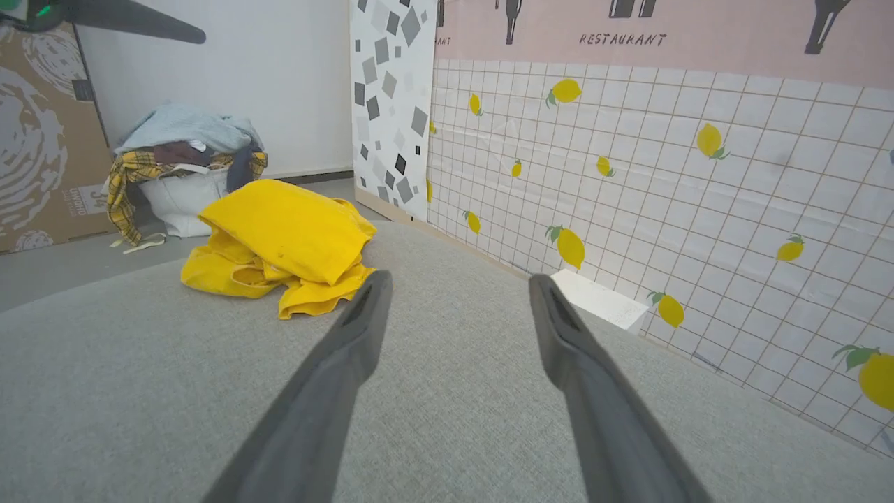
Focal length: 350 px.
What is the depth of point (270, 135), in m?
1.658
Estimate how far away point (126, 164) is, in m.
1.042
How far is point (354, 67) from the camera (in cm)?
135.4
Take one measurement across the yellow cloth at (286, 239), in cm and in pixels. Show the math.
Real size ≈ 11.1 cm
Opposite edges: (271, 290), (303, 188)
Size in the image = √((303 - 271)² + (290 - 188)²) = 107 px
